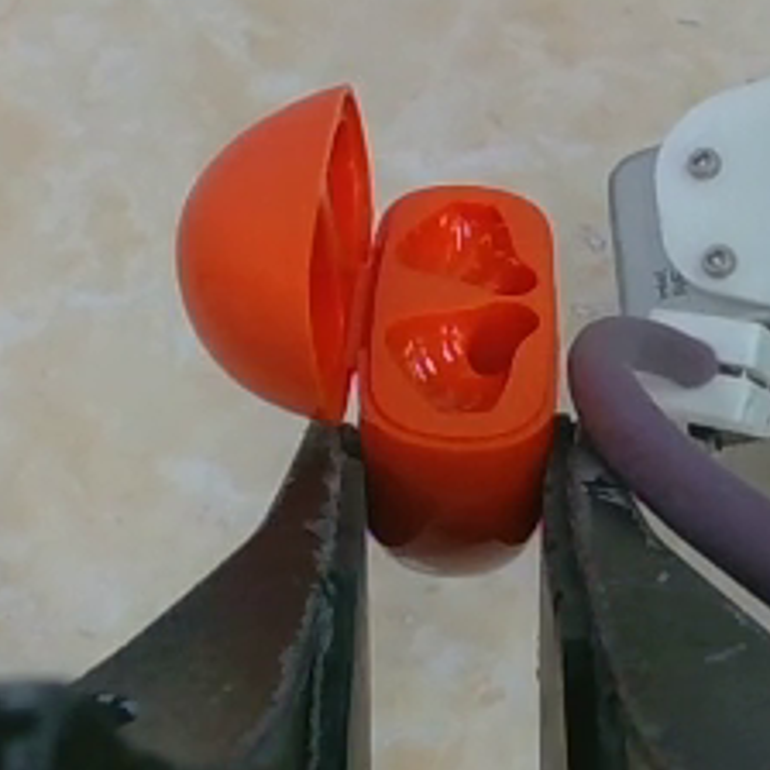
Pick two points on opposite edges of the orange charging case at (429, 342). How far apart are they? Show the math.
Physical size ≈ 4.6 cm
Endpoints: (241, 138), (541, 464)
Size in pixels = √((541 - 241)² + (464 - 138)²) = 443 px
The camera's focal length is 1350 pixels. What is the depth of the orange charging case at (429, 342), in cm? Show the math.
Distance from the camera = focal length · physical size / size in pixels = 1350 · 4.6 / 443 = 14.0 cm
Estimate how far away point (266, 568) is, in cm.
10.4
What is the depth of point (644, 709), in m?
0.08
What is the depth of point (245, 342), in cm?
12.8
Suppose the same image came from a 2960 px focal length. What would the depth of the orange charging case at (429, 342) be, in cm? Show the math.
Distance from the camera = focal length · physical size / size in pixels = 2960 · 4.6 / 443 = 30.7 cm
